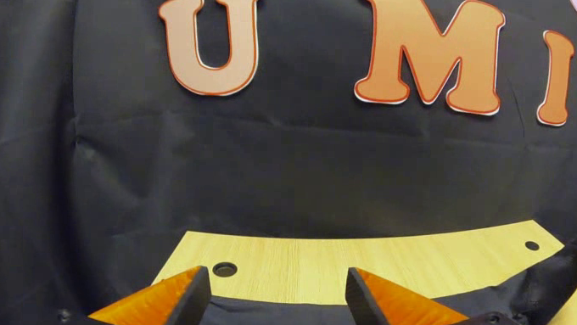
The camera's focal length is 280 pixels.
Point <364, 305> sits 0.11 meters from the camera.
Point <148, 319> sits 0.08 meters from the camera.
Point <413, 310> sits 0.09 meters from the camera.
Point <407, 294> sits 0.11 meters from the camera.
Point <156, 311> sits 0.09 meters from the camera.
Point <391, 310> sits 0.10 meters from the camera.
